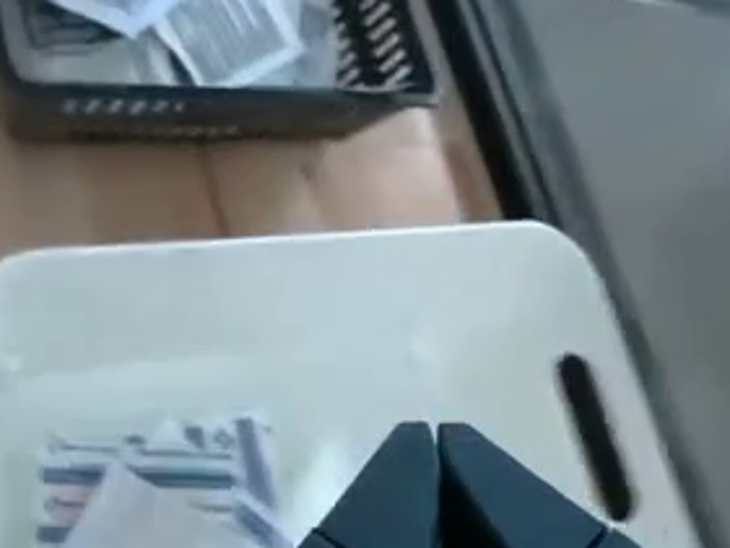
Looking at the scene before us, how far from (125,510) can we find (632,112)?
6.698 feet

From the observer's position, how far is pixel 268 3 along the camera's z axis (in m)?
0.316

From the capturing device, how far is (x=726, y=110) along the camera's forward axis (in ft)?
7.647

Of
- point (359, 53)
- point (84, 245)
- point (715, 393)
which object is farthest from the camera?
point (715, 393)

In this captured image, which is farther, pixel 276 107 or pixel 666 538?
pixel 276 107

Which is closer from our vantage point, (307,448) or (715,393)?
(307,448)

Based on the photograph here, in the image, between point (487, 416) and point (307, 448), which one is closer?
point (307, 448)

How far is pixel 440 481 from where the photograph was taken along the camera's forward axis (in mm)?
87

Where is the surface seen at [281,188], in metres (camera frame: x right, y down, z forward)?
(-0.031, -0.032, 0.326)

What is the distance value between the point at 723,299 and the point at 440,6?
180.4 centimetres

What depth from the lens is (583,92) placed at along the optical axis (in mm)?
2009

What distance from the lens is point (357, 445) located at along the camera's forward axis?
0.292m

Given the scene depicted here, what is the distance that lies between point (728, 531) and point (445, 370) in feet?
5.380

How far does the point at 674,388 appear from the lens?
1.779 m

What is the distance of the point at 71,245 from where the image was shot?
0.274 metres

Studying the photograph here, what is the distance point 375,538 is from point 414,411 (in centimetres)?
24.1

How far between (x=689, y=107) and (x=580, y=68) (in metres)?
0.402

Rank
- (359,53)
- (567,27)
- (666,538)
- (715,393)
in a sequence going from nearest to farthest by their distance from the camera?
(666,538) → (359,53) → (715,393) → (567,27)

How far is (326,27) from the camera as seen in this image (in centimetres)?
34.3

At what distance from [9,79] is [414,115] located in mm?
185

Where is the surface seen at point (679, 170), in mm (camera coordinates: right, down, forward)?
(779, -256, 2104)

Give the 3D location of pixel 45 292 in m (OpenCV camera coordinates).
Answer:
(-0.073, 0.004, 0.194)

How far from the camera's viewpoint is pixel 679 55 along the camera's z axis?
230.3cm
